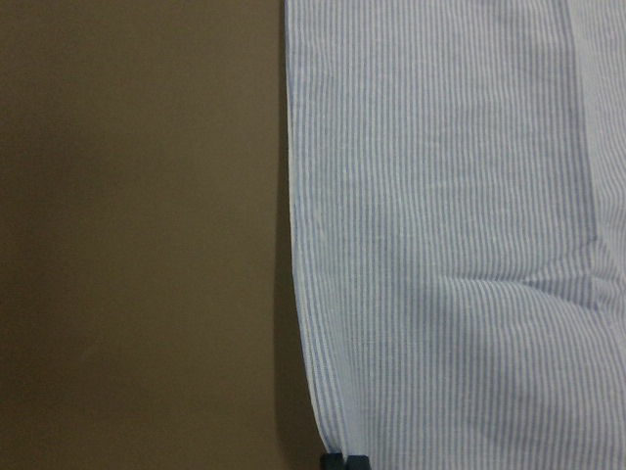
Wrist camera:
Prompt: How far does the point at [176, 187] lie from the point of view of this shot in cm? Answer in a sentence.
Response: Looking through the camera, the point at [176, 187] is about 17.7 cm away.

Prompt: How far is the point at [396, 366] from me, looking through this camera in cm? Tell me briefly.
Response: The point at [396, 366] is at a depth of 17.5 cm.

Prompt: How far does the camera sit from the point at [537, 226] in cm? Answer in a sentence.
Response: The distance between the camera and the point at [537, 226] comes out to 18.9 cm.

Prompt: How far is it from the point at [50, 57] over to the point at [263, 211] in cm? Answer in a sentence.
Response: The 3D distance between the point at [50, 57] and the point at [263, 211] comes to 10.5 cm.

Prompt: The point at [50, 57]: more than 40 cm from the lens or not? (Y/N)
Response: N

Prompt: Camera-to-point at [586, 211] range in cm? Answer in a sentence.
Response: The photo places the point at [586, 211] at a depth of 19.0 cm.

